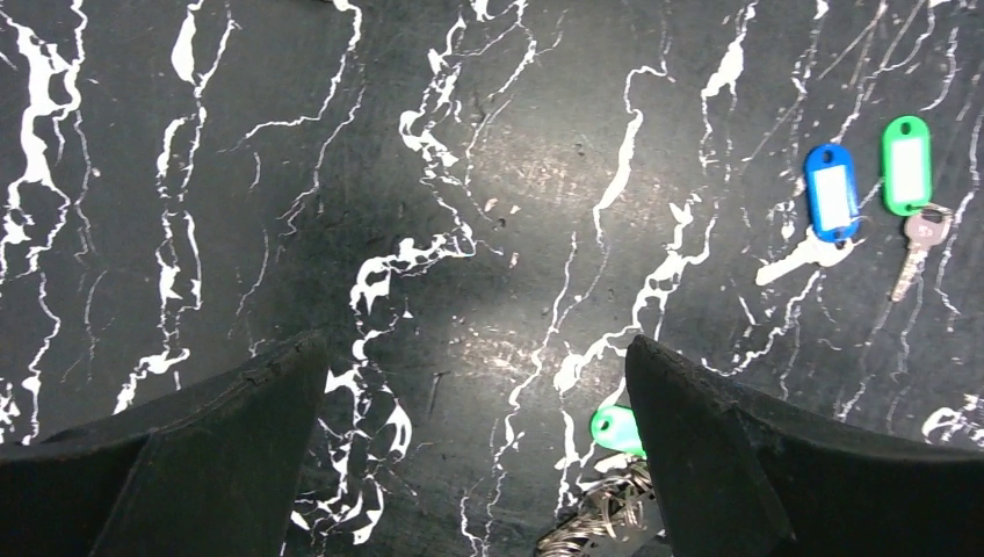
In image coordinates, the blue-tagged key @ (831, 190) lies on the following side of the gripper: right.
To get the blue-tagged key @ (831, 190) to the position of the green-tagged key @ (906, 161), move it in camera terms 38mm right, 15mm up and 1mm forward.
